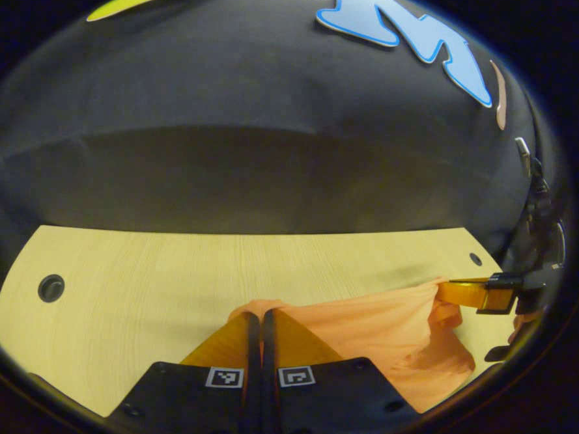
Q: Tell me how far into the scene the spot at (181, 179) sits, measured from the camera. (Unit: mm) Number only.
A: 255
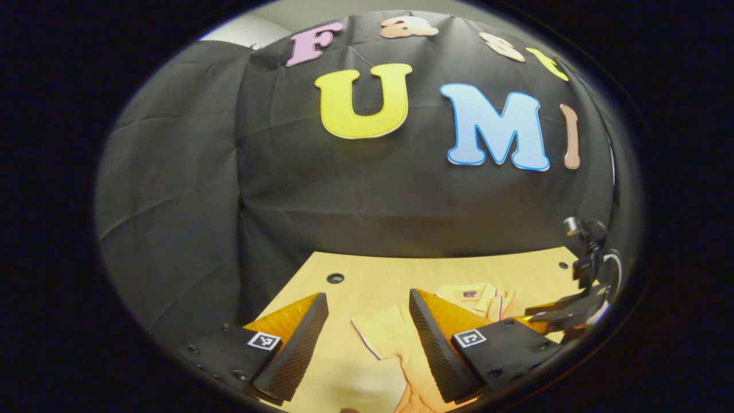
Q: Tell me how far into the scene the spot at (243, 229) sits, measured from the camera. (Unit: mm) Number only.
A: 770
